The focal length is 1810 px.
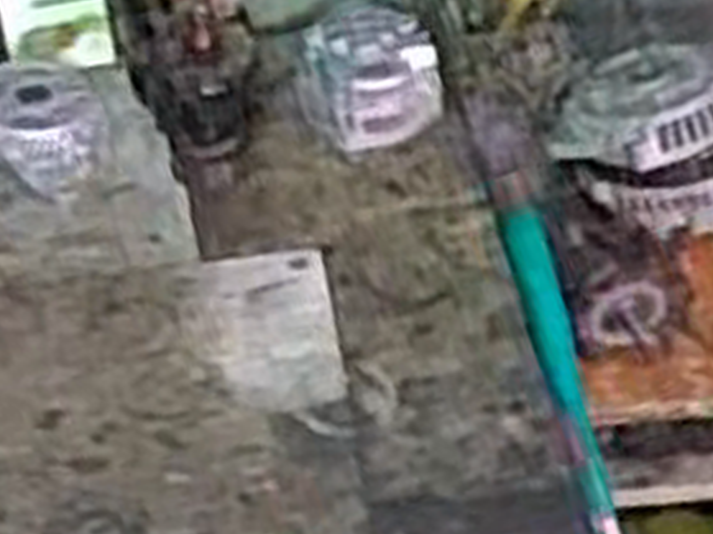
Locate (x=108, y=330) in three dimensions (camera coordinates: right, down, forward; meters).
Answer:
(-0.191, 0.049, 1.388)

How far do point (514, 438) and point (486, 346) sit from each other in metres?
0.114

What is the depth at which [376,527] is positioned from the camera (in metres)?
1.236

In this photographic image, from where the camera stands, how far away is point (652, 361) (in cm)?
143.8

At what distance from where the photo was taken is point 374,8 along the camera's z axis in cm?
162.8

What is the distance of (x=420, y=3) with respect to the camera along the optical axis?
1644mm

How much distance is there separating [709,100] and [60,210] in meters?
0.539

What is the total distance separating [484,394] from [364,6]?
0.464m

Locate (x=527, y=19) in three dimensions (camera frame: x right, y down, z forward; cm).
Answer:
(15.4, -22.3, 164.8)

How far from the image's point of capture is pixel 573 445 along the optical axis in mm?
1337

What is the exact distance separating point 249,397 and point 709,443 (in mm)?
560

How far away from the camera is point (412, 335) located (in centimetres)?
139.4

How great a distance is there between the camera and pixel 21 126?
153.0 cm

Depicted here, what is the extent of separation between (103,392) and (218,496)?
0.138 metres

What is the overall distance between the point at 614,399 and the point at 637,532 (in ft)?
1.438

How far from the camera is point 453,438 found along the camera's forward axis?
1.294 meters

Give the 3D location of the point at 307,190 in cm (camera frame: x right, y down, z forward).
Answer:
(-4.0, -6.3, 150.5)

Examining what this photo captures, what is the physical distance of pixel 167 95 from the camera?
1.465 meters

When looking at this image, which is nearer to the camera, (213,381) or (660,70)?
(213,381)
